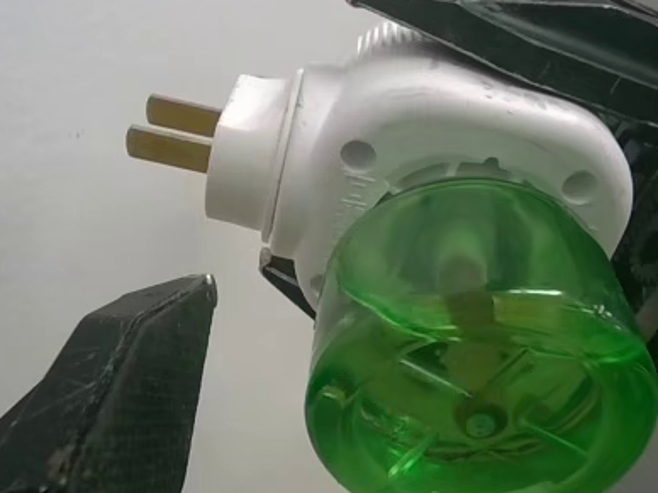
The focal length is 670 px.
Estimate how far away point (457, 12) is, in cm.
9.4
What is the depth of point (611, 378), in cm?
8.5
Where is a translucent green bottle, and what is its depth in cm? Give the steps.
Position in the image: (484, 397)
Edges: (314, 353), (646, 353)
Apparent size = 646 − 314 = 332 px
True size ≈ 4.2 cm
Distance from the camera = focal length × true size / apparent size = 670 × 4.2 / 332 = 8.5 cm
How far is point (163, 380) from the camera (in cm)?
8.0
